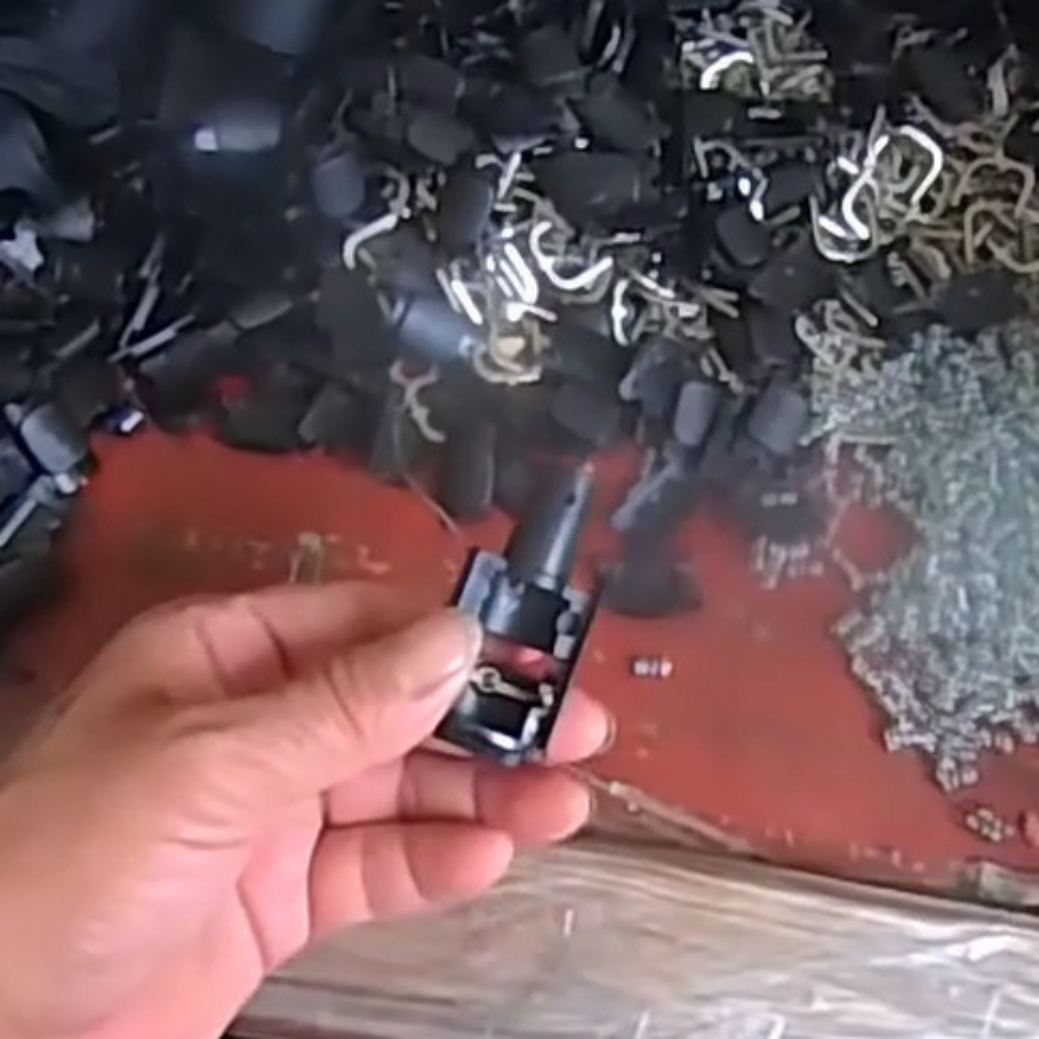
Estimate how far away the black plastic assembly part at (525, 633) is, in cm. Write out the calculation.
Opposite edges: (569, 464), (479, 757)
Real size ≈ 5.6 cm
Apparent size = sqrt((569 - 479)^2 + (757 - 464)^2) = 307 px
Focal length ≈ 1450 px
Distance = focal length * real size / apparent size = 1450 * 5.6 / 307 = 26.4 cm
